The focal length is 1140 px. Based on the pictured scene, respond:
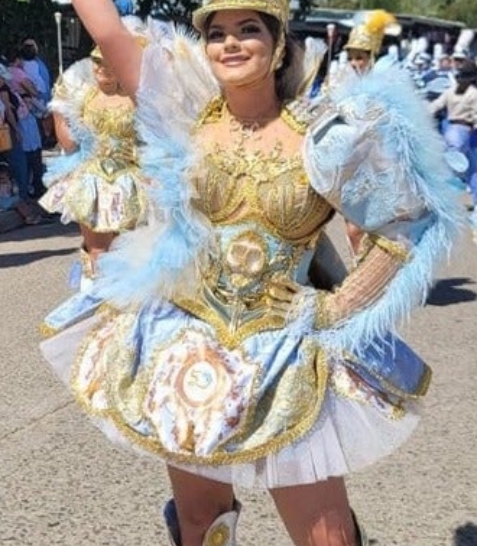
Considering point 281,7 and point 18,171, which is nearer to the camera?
point 281,7

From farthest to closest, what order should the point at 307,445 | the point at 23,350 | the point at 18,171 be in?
the point at 18,171 → the point at 23,350 → the point at 307,445

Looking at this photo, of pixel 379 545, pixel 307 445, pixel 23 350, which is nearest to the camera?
pixel 307 445

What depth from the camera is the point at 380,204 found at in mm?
2576

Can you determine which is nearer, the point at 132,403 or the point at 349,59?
the point at 132,403

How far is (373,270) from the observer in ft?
8.66

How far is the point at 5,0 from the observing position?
64.1 feet

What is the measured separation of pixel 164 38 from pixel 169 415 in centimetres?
105

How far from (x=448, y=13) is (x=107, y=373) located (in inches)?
2456

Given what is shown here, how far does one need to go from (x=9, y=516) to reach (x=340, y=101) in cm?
228

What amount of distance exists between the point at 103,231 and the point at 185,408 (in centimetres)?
427

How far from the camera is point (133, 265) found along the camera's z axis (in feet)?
9.22

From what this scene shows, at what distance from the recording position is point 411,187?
2578mm

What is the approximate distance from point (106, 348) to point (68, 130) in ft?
14.5

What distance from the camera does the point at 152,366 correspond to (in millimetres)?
2704

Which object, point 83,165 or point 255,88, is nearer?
point 255,88

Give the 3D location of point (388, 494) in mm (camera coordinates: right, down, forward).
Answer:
(591, 875, 4539)

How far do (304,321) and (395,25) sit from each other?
5.22 m

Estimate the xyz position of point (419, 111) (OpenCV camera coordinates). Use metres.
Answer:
(0.42, -0.38, 2.64)

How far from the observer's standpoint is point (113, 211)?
22.1 feet

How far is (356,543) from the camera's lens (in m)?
2.72

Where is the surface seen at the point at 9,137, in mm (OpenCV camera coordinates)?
(-2597, -1532, 12842)

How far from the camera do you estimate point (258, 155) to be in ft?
8.90
